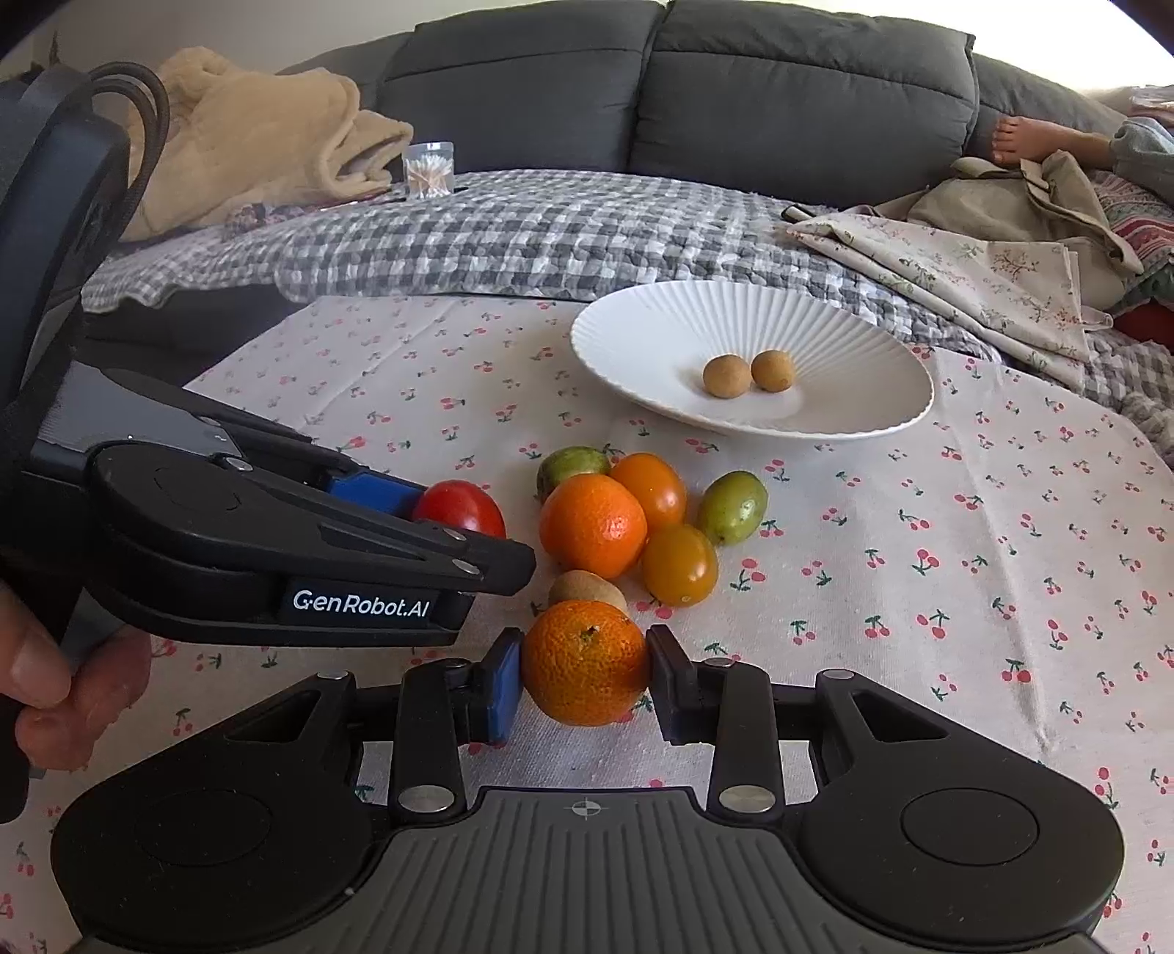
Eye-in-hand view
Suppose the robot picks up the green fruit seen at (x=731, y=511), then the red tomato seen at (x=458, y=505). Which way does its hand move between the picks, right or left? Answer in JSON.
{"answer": "left"}
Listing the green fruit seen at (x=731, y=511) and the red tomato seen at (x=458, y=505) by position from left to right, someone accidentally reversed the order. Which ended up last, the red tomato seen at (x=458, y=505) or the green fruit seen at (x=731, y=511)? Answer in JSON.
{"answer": "the red tomato"}
